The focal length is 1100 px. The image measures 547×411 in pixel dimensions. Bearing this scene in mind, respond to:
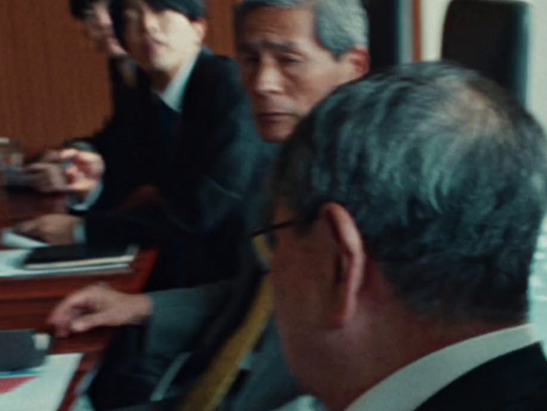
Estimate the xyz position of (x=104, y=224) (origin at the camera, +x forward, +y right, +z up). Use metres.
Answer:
(2.15, -0.33, -0.04)

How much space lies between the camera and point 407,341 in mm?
873

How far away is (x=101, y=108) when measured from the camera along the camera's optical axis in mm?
5226

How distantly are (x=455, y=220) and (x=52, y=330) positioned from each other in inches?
36.3

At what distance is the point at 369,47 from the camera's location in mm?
2676

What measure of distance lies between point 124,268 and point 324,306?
1109 millimetres

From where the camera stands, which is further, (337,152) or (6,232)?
(6,232)

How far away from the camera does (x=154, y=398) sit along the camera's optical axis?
191 cm

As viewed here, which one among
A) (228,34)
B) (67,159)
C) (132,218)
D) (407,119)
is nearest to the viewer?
(407,119)

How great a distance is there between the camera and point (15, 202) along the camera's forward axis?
2.57 m

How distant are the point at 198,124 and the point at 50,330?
78 centimetres

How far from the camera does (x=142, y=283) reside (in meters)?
1.89

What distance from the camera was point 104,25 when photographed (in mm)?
3378

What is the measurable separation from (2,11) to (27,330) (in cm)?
403

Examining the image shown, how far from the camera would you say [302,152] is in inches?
34.7

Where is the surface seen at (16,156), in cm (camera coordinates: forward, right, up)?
(268, -64, 12)

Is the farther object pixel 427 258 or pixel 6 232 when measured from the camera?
pixel 6 232

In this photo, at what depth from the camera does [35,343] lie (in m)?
1.43

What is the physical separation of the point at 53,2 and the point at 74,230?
10.4 feet

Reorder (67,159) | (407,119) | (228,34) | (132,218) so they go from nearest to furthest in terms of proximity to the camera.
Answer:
(407,119), (132,218), (67,159), (228,34)

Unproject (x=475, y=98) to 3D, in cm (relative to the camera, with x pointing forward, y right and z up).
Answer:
(85, 15, 8)

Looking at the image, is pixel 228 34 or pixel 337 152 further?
pixel 228 34

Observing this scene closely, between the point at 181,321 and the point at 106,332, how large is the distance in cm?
29
